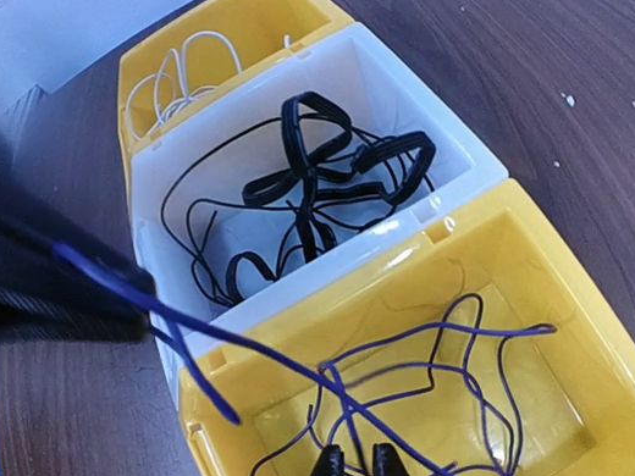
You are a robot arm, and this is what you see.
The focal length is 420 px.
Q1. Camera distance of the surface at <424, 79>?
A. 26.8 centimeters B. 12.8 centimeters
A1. A. 26.8 centimeters

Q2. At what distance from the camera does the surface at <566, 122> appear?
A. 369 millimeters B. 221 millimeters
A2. B. 221 millimeters

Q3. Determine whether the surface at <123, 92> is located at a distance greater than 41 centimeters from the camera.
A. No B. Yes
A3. A. No

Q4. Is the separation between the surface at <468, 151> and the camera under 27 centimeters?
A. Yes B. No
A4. A. Yes

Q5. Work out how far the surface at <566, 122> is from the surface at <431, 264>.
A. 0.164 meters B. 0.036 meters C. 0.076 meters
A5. A. 0.164 meters

